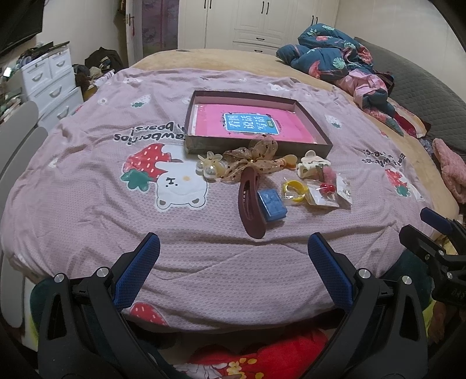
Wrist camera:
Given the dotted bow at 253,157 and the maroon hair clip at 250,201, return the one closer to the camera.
It's the maroon hair clip.

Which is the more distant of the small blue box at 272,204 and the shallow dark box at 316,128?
The shallow dark box, I'd say.

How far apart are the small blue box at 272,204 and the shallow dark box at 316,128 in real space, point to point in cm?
That's roughly 27.9 centimeters.

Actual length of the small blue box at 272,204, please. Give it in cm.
Roughly 4.6 centimeters.

